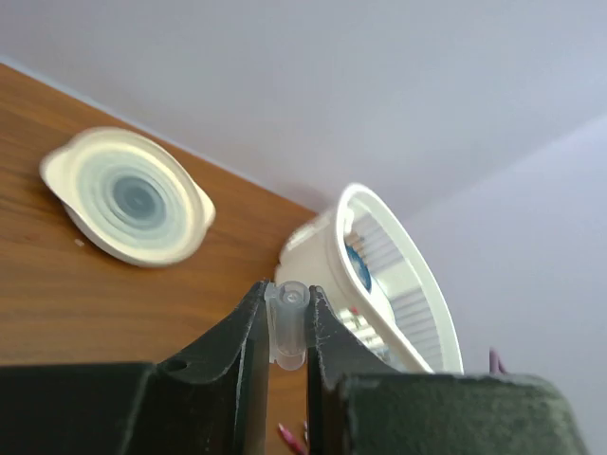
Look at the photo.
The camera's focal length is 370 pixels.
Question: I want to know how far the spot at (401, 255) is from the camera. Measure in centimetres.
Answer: 83.1

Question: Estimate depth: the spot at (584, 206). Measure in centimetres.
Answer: 76.9

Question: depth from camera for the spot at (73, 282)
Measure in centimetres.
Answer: 36.7

